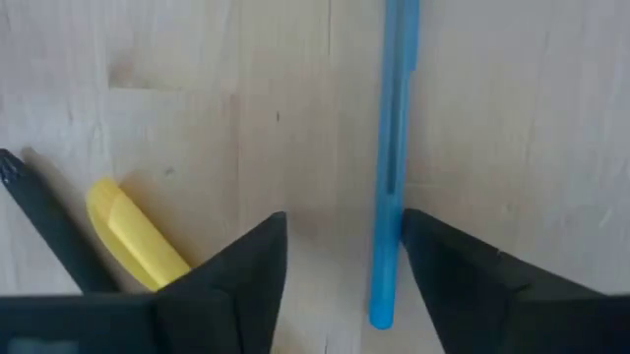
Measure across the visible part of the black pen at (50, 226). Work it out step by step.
True size ≈ 1.1 cm
Edge pixels: (40, 234), (68, 214)
Apparent size = √((68 − 40)² + (234 − 214)²) = 34 px
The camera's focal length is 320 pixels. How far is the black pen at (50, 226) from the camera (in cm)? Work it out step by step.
Distance = focal length × true size / apparent size = 320 × 1.1 / 34 = 10.4 cm
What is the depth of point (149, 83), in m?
0.096
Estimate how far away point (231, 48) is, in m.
0.091
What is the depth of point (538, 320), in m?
0.049
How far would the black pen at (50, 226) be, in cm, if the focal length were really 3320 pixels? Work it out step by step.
Distance = focal length × true size / apparent size = 3320 × 1.1 / 34 = 107.4 cm
